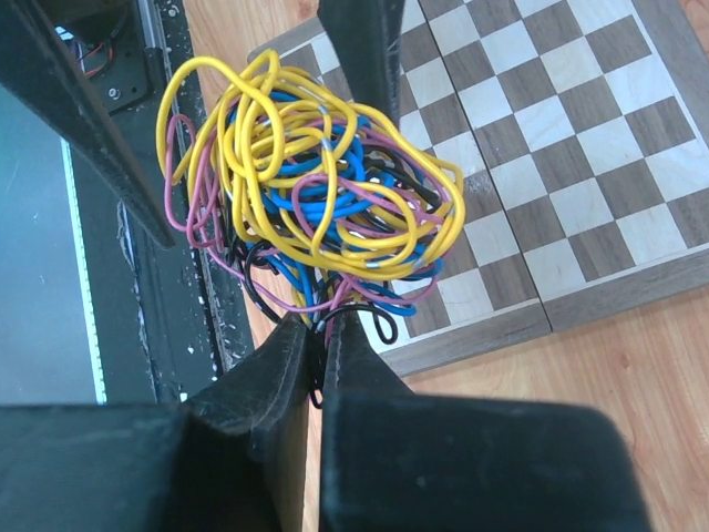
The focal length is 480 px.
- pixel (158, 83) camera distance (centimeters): 45
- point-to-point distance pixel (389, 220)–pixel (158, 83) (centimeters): 44
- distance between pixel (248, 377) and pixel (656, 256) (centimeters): 29
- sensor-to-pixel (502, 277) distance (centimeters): 32
